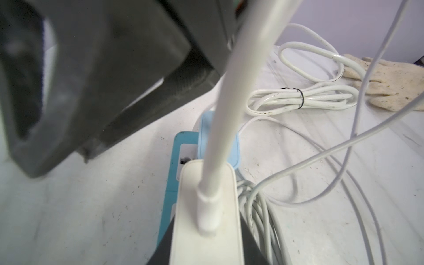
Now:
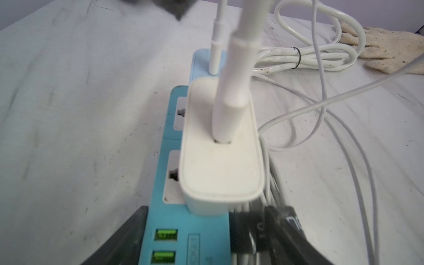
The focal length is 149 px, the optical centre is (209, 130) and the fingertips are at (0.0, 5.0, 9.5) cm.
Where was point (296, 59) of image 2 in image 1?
[299, 101]
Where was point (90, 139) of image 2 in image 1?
[99, 192]
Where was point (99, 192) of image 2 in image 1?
[107, 255]
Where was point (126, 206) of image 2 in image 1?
out of view
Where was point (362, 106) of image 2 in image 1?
[367, 149]
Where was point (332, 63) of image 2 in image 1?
[335, 104]
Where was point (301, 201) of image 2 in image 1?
[309, 263]
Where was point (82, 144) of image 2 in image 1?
[91, 199]
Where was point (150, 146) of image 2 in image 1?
[157, 200]
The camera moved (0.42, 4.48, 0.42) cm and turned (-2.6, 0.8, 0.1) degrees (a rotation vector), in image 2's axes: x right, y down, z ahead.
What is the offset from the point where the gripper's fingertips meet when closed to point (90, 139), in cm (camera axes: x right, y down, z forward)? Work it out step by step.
Match in image 1: (99, 192)
Lens distortion: small
With the camera's turn undone = (99, 192) rotated by (2.6, -0.8, -0.1) degrees = (98, 185)
Disparity in y = 185 − 139 = 46 px
Pixels from centre = 185 − 130 = 55 px
Depth = (focal length × move down − pixels from centre × move ahead) ÷ disparity = (149 × 4.48 − 55 × 0.42) ÷ 46 = (667.52 − 23.1) ÷ 46 = 644.42 ÷ 46 = 14.0 cm
Right of the camera = (x − centre x) × depth ÷ focal length = (90 − 209) × 14.0 ÷ 149 = -11.2 cm
Down from the camera = (y − centre y) × depth ÷ focal length = (139 − 130) × 14.0 ÷ 149 = 0.8 cm
From the fingertips = (right, down, depth) − fingertips = (-11.2, 0.8, 14.0) − (0.0, 5.0, 9.5) = (-11.2, -4.2, 4.5) cm
Is that point where the fingertips would close? no
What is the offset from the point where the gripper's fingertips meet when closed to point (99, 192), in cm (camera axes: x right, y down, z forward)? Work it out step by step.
Match in image 1: (107, 255)
Lens distortion: small
With the camera's turn undone = (107, 255) rotated by (2.6, -0.8, -0.1) degrees = (108, 245)
Disparity in y = 245 − 192 = 53 px
Pixels from centre = 245 − 130 = 115 px
Depth = (focal length × move down − pixels from centre × move ahead) ÷ disparity = (149 × 4.48 − 115 × 0.42) ÷ 53 = (667.52 − 48.3) ÷ 53 = 619.22 ÷ 53 = 11.7 cm
Right of the camera ≈ -8.7 cm
Down from the camera ≈ 4.6 cm
From the fingertips = (right, down, depth) − fingertips = (-8.7, 4.6, 11.7) − (0.0, 5.0, 9.5) = (-8.7, -0.4, 2.2) cm
Is that point where the fingertips would close? no
